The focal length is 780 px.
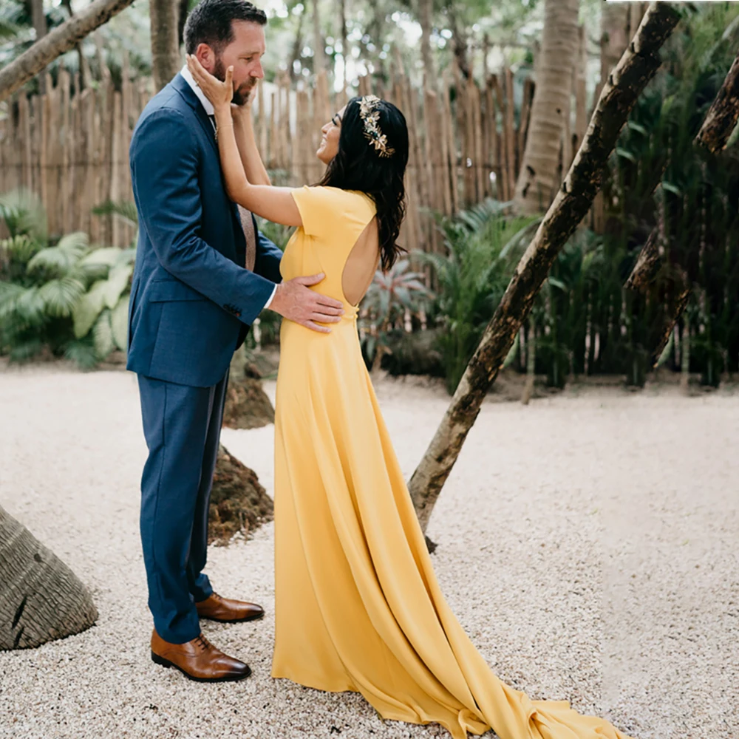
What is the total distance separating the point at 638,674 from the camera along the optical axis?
239 cm

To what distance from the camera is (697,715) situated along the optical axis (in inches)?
85.5

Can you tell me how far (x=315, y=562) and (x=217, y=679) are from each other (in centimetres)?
49

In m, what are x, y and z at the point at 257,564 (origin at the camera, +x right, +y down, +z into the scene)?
(-0.46, 0.80, 3.22)

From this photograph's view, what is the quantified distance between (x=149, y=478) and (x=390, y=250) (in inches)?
38.2

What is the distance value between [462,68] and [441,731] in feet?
24.3

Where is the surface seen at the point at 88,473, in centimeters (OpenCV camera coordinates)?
(-155, 57, 431)

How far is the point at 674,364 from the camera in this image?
6.51m

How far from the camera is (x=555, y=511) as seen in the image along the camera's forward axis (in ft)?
12.6

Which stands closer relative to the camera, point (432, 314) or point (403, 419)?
point (403, 419)

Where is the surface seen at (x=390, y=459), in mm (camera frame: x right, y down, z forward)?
(61, 261, 2275)

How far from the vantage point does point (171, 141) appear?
2074mm

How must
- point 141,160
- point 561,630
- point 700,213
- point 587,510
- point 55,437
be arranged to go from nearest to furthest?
point 141,160, point 561,630, point 587,510, point 55,437, point 700,213

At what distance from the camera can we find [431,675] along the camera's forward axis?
211 centimetres

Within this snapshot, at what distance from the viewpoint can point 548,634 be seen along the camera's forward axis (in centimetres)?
262

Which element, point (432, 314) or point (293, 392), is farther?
point (432, 314)

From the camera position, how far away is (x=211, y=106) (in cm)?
222

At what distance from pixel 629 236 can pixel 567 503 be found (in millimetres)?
3255

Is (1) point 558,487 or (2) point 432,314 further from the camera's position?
(2) point 432,314

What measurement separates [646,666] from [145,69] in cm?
1545

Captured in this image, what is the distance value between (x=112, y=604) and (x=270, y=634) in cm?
63

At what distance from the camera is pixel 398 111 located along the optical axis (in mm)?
2164

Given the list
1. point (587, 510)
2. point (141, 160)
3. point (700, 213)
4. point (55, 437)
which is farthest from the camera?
point (700, 213)
